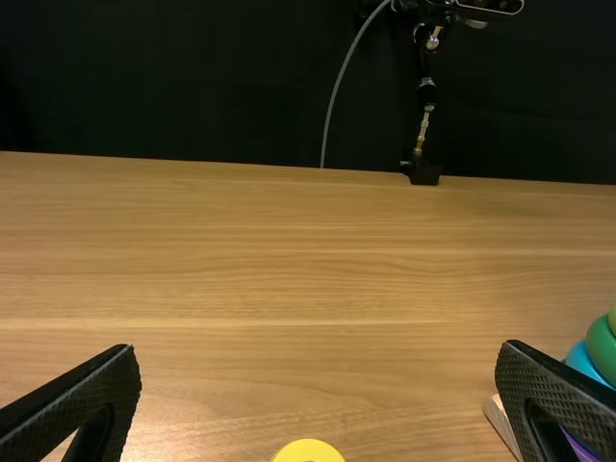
viewer distance to pixel (85,308): 11.8 in
range pixel (155,41) to pixel (489,430): 25.7 in
pixel (501,261) depth: 16.9 in
distance from camera to pixel (112,438): 2.8 in
line length pixel (85,308) to pixel (501,261): 16.6 in
pixel (376,312) depth (from camera): 13.1 in
